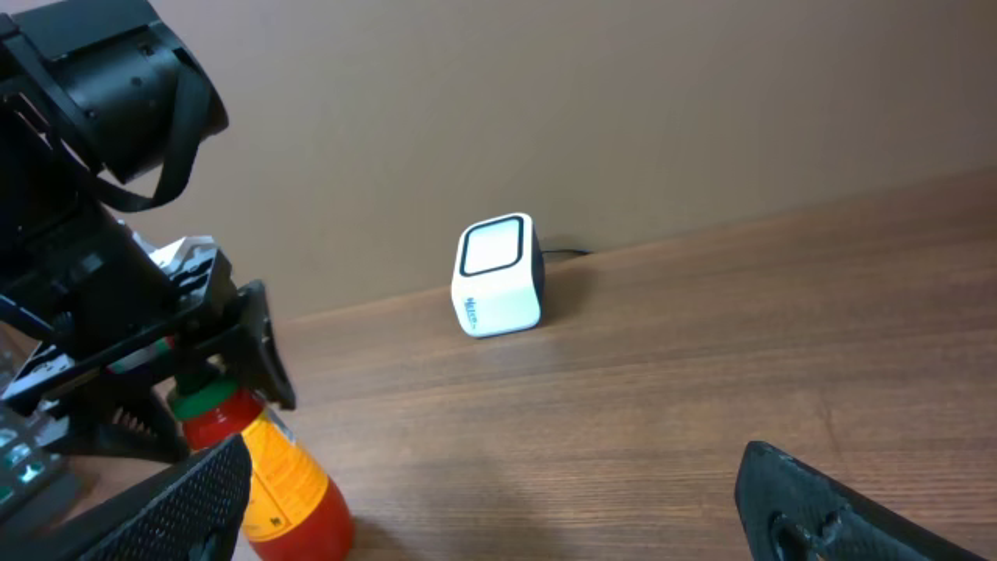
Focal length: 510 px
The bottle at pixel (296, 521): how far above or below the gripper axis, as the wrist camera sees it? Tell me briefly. The bottle at pixel (296, 521) is 0.193 metres down.
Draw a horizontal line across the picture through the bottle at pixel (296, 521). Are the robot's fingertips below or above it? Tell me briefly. The robot's fingertips appear above the bottle at pixel (296, 521) in the picture.
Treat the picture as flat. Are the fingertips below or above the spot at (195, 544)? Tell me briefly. In the picture, the fingertips are above the spot at (195, 544).
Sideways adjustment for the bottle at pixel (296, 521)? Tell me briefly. 0.122 metres left, approximately.
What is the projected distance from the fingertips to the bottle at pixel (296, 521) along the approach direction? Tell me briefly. The bottle at pixel (296, 521) is 0.146 metres ahead.
